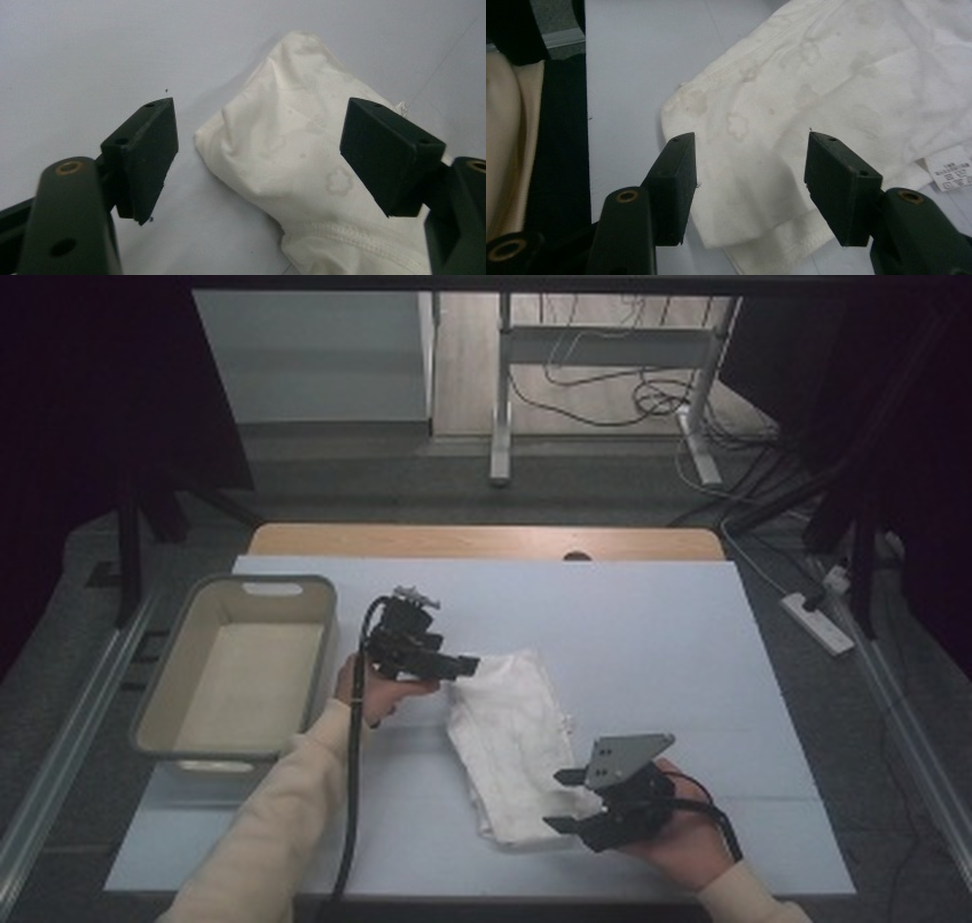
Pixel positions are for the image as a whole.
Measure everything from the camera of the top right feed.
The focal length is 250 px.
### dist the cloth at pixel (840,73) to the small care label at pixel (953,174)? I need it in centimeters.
I get 9cm.

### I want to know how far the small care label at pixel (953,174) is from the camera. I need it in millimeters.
The depth is 152mm.

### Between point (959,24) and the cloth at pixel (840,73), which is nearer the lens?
The cloth at pixel (840,73) is in front.

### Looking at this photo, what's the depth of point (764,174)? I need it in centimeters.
15cm.

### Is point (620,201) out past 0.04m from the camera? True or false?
True.

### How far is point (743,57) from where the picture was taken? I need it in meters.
Looks like 0.19m.

